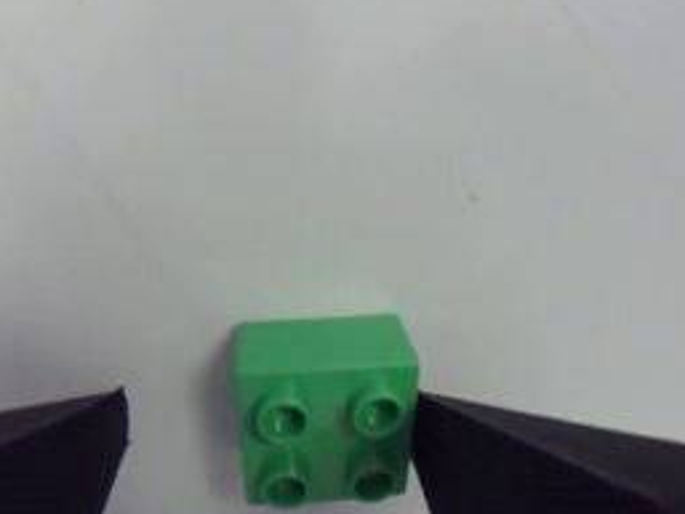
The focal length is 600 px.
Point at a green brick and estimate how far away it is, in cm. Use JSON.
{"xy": [326, 411], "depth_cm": 9.8}
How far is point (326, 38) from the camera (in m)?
0.099
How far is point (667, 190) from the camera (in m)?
0.110
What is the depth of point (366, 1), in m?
0.097
